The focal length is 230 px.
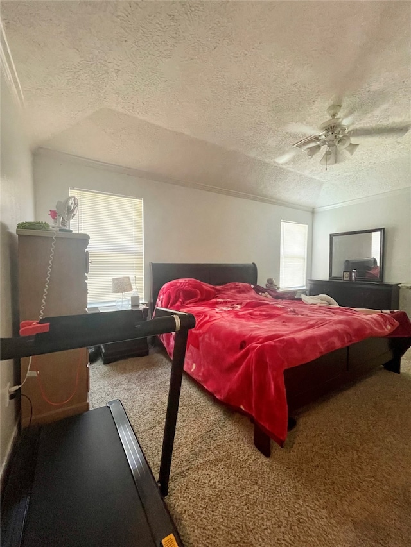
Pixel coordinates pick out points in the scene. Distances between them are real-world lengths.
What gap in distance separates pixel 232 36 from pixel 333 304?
3294mm

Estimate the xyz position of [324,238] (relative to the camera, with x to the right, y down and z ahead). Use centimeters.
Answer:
(278, -81, 533)

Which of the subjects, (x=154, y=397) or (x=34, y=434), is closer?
(x=34, y=434)

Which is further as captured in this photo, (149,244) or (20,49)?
(149,244)

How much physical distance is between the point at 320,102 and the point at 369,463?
298 centimetres

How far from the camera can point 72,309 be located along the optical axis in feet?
5.71

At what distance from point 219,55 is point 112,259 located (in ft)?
8.46

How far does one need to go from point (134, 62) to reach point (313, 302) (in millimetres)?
3256

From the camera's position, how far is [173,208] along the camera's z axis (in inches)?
148

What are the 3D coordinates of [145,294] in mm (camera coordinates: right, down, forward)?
(-939, 321, 3566)

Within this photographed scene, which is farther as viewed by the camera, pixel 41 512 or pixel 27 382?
pixel 27 382

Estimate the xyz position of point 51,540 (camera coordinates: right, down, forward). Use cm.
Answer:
(-61, 105, 90)

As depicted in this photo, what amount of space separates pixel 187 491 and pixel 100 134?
10.9ft

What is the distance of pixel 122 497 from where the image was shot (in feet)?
3.55

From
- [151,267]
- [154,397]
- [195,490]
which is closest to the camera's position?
[195,490]

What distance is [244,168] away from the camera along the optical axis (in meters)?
3.75

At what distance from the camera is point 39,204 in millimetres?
2787

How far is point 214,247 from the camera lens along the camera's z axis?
4191 millimetres

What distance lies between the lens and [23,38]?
1.44m

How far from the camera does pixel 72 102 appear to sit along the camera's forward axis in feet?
6.79

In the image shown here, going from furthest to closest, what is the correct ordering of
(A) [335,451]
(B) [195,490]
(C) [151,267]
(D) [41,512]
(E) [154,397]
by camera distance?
1. (C) [151,267]
2. (E) [154,397]
3. (A) [335,451]
4. (B) [195,490]
5. (D) [41,512]

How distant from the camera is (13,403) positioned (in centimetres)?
155

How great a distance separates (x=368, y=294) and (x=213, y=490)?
14.0 ft
